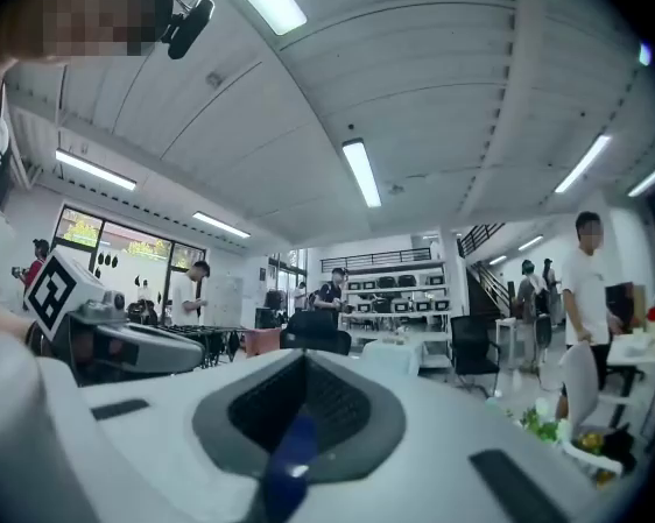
Report the point-to-point distance between point (451, 184) and point (181, 132). I need it in m. -> Roughly 3.58 metres.
Report the point-to-point distance between point (398, 204) and point (347, 200). I need it in m. -> Roughly 0.92 metres.
Report the point-to-point distance between point (332, 179) and point (185, 251). I need it in m. -> Roughly 3.73 metres.
Which has the larger depth value, point (226, 248) or point (332, 179)? -> Point (226, 248).
So how far away from us is point (347, 200) in this picture, in m? -> Roughly 2.74 metres.
distance from camera to point (398, 204), in m? -> Roughly 2.92 metres.
